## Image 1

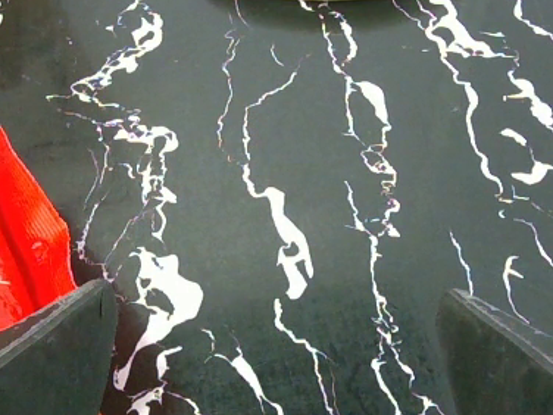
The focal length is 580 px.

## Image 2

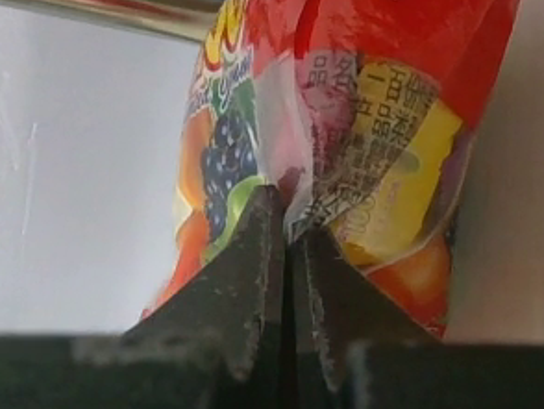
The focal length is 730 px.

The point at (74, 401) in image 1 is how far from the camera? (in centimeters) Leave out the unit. 11.9
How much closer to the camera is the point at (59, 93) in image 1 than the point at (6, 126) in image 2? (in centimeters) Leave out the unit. 20.4
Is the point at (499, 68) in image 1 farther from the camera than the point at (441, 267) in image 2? Yes.
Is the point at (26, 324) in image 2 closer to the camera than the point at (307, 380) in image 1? No.
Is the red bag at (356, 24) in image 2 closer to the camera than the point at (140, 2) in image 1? Yes.
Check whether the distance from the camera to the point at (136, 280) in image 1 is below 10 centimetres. No.
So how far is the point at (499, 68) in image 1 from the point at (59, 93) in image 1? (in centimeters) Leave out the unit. 21.6
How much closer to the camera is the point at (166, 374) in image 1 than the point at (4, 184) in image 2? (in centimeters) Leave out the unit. 28.6
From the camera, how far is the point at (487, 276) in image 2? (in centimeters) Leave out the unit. 19.2
